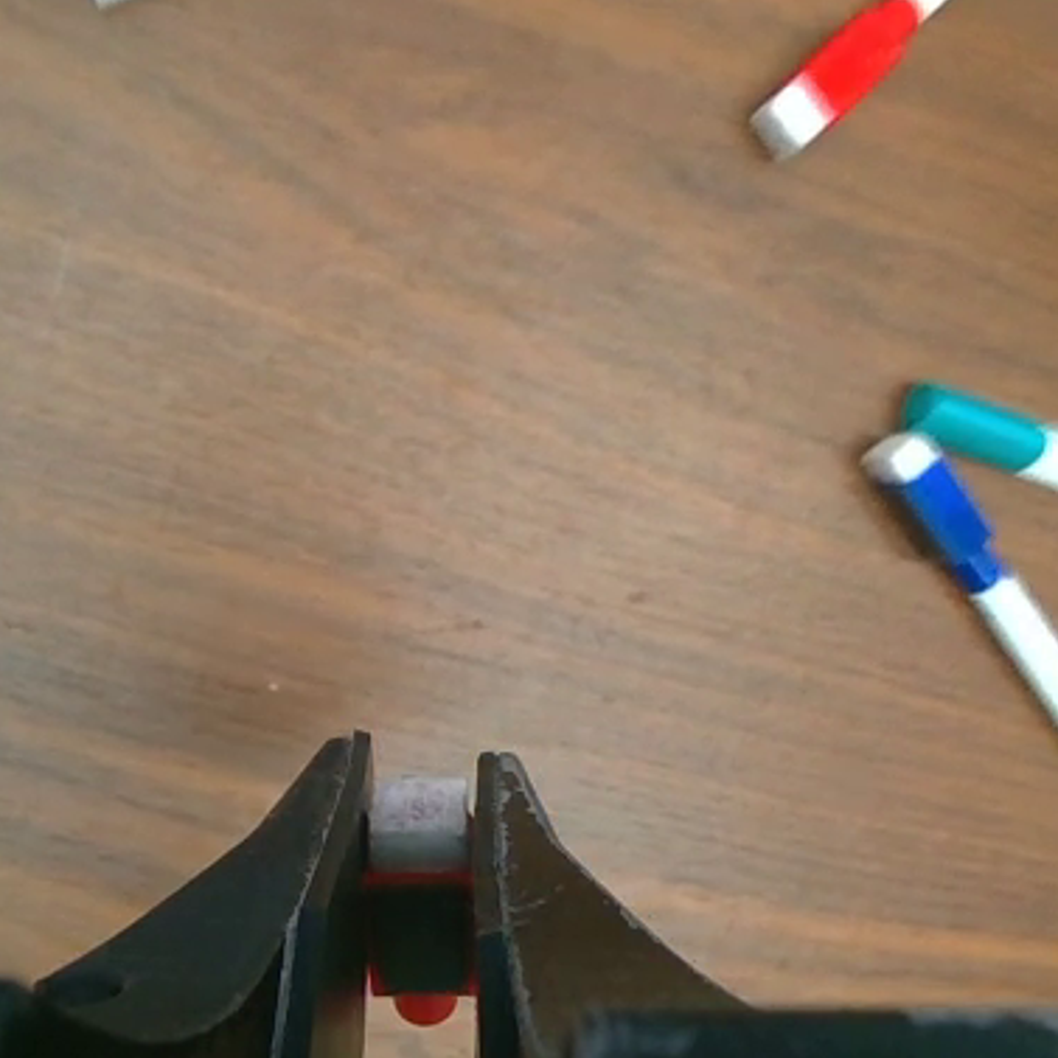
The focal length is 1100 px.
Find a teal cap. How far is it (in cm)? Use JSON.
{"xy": [963, 425], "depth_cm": 23.3}
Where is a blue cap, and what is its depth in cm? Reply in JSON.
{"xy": [907, 467], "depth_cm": 22.9}
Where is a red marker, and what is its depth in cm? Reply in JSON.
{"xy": [851, 63], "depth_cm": 21.7}
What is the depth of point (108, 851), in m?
0.215
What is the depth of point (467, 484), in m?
0.222
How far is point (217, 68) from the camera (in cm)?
20.3
